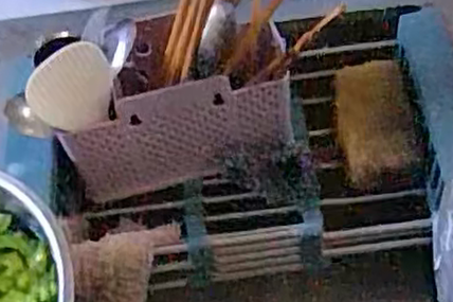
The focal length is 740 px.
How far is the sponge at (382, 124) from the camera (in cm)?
65.1
